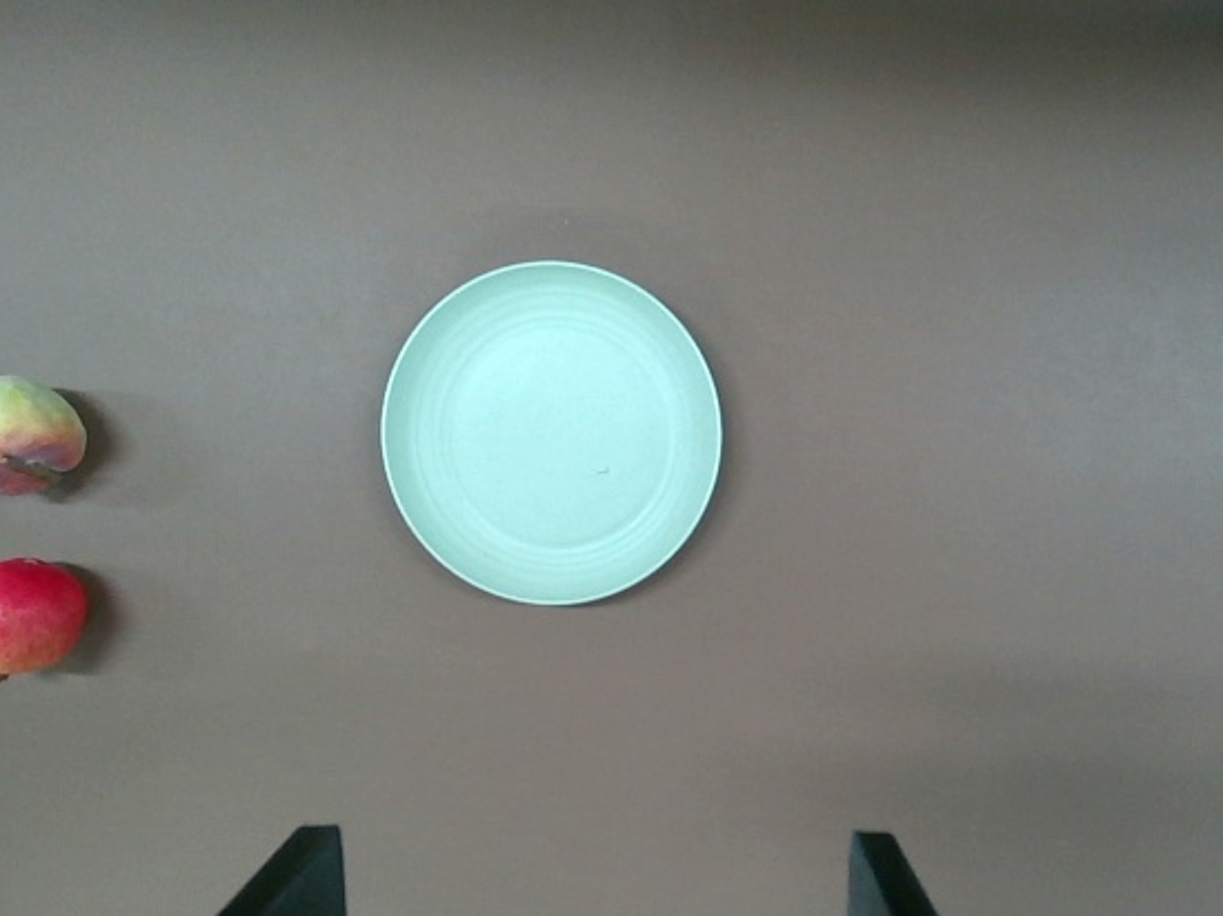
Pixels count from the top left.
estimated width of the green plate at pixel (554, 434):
9.0 inches
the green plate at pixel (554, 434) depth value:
23.3 inches
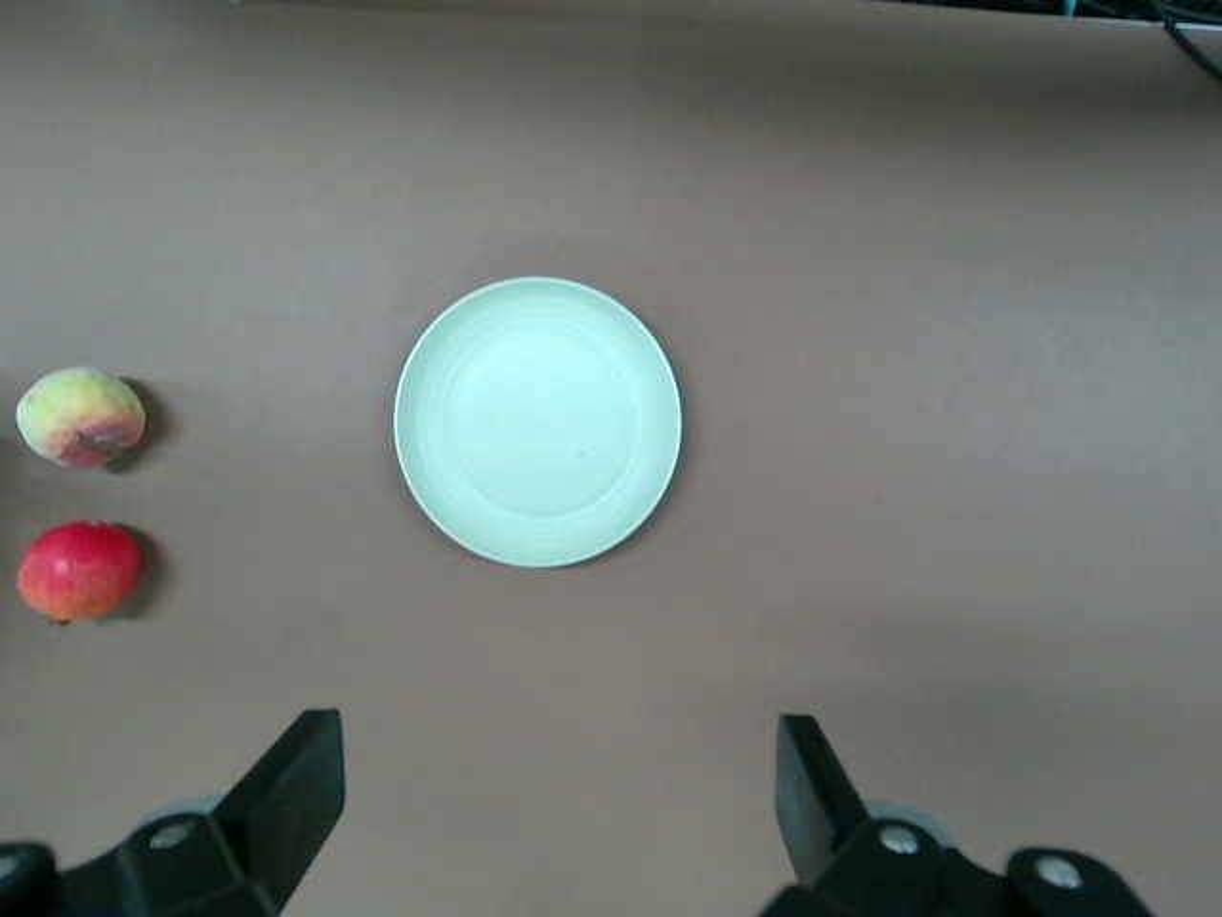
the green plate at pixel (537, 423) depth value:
23.7 inches
